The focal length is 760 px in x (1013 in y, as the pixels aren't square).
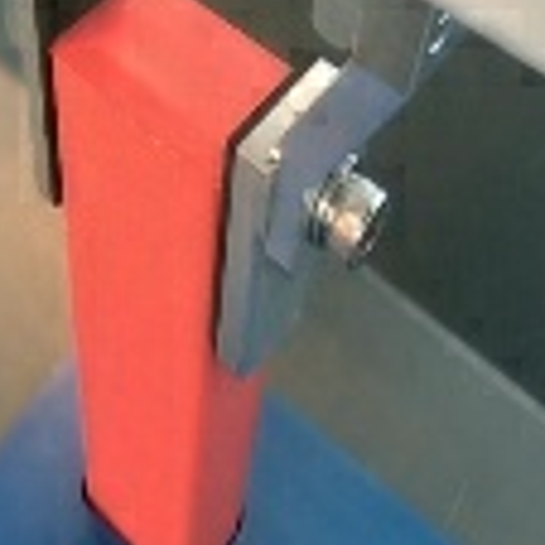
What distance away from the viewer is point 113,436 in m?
0.175

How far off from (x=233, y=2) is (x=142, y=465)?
21.5 cm

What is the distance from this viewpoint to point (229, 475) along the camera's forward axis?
179 mm

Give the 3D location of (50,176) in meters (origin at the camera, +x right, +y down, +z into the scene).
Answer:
(-0.042, -0.014, 0.140)

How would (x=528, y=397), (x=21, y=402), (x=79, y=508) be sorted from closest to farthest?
(x=79, y=508)
(x=21, y=402)
(x=528, y=397)

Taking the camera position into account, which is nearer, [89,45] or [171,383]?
[89,45]

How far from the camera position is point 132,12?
131mm

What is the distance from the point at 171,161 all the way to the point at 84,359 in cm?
6.1

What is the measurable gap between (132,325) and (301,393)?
0.164 metres

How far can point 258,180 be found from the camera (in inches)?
4.38

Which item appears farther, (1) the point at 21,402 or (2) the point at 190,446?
(1) the point at 21,402

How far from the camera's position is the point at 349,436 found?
29.8cm

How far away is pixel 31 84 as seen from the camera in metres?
0.130

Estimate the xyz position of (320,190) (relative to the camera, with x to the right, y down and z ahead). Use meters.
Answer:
(0.007, -0.009, 0.116)

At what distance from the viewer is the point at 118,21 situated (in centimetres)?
12.9

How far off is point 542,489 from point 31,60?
24.1 centimetres

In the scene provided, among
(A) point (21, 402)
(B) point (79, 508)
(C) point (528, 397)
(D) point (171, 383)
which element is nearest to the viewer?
(D) point (171, 383)

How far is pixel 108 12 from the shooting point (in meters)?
0.131

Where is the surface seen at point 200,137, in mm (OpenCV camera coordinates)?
(-11, -15, 116)

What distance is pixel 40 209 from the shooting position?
1.085ft

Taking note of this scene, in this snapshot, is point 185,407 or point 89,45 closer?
point 89,45

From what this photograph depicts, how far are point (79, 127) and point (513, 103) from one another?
0.199 m

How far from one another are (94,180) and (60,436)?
10.0 centimetres
